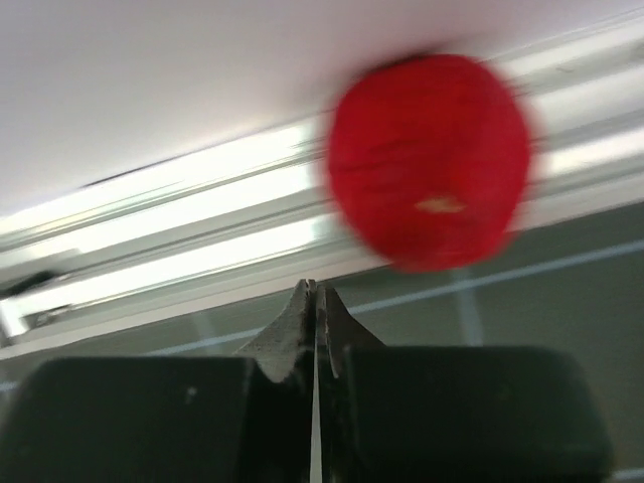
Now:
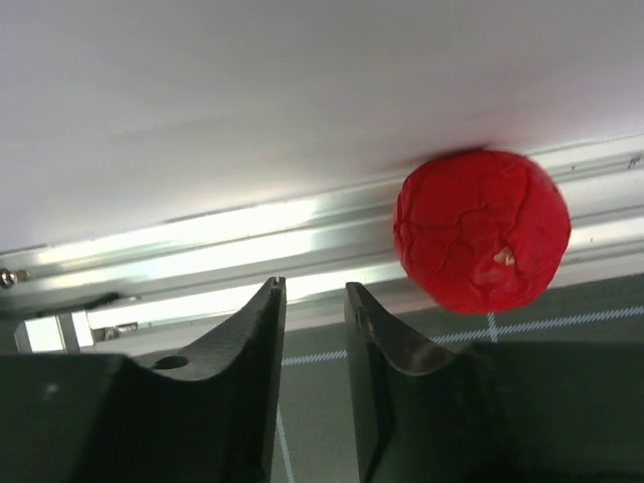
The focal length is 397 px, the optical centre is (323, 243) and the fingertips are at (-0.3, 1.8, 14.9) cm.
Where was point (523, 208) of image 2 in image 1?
[465, 137]
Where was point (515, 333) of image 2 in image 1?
[491, 284]
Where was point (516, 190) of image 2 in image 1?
[458, 113]
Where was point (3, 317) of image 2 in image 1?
out of view
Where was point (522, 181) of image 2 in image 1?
[466, 100]
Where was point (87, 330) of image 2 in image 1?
[17, 317]
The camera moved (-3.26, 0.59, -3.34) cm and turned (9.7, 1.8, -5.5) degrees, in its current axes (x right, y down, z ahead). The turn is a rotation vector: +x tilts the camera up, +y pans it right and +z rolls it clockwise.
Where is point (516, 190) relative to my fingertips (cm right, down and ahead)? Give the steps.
Match in image 1: (458, 113)
Lens distortion: small
Without the rotation = (458, 113) rotated by (-9.7, -1.8, 5.5) degrees = (448, 197)
Parallax in x = 448 - 516 = -68 px
Pixels from centre = 448 - 323 = 125 px
Depth = (focal length · move right - pixels from centre · move ahead) / parallax = (397 · (-3.26) - 125 · (-3.34)) / (-68) = (-1294.22 - (-417.5)) / (-68) = -876.72 / (-68) = 12.9 cm
Right of the camera = (x - centre x) · depth / focal length = (516 - 323) · 12.9 / 397 = 6.3 cm
Down from the camera = (y - centre y) · depth / focal length = (190 - 243) · 12.9 / 397 = -1.7 cm
From the fingertips = (right, down, depth) - fingertips = (6.3, -1.7, 12.9) - (-0.3, 1.8, 14.9) = (6.6, -3.5, -2.0) cm
Between the fingers? no
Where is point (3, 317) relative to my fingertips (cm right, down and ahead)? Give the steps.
Match in image 1: out of view, so can't triangulate
Depth ≈ 22.7 cm
Right of the camera ≈ -18.6 cm
Down from the camera ≈ 4.3 cm
From the fingertips = (right, down, depth) - fingertips = (-18.6, 4.3, 22.7) - (-0.3, 1.8, 14.9) = (-18.3, 2.5, 7.8) cm
Between the fingers? no
